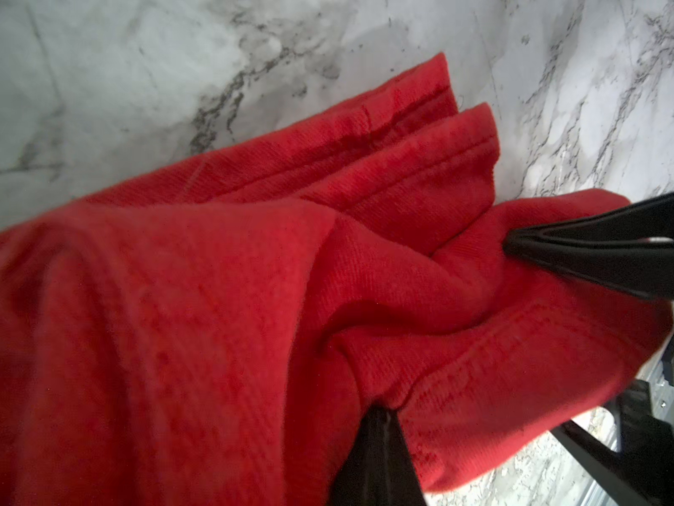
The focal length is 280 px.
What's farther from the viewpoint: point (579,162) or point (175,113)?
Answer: point (579,162)
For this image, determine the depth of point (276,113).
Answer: 9.5 cm
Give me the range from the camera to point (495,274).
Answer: 11.0 cm
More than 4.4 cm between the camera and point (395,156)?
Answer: yes
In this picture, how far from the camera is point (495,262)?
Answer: 11.2 cm
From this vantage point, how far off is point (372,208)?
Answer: 9.8 cm
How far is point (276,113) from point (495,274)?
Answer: 10.0 cm
